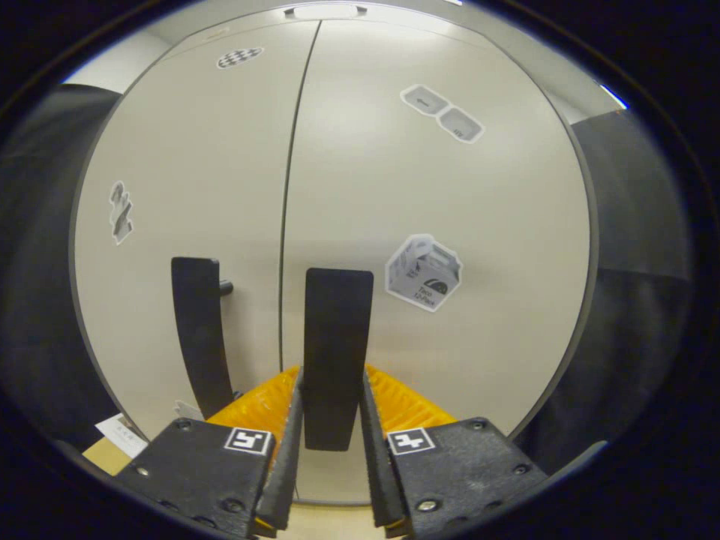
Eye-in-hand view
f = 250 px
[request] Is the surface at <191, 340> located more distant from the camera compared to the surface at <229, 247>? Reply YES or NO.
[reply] NO.
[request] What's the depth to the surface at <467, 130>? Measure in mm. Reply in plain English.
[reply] The camera is separated from the surface at <467, 130> by 131 mm.
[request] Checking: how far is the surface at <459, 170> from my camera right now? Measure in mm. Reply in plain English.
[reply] The distance from the camera to the surface at <459, 170> comes out to 134 mm.
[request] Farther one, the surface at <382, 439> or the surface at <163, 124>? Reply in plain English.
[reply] Of the two, the surface at <382, 439> and the surface at <163, 124>, the farther is the surface at <163, 124>.
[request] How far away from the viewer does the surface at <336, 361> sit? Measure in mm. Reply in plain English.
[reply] The distance from the camera to the surface at <336, 361> comes out to 112 mm.
